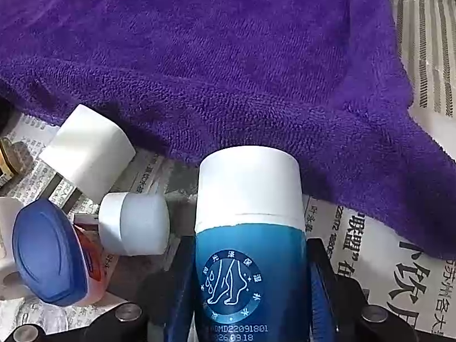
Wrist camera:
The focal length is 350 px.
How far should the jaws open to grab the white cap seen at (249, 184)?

Around 1.2 inches across.

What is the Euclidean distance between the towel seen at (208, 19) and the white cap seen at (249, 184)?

About 4.6 inches.

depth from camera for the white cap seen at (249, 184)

3.9 inches, roughly.

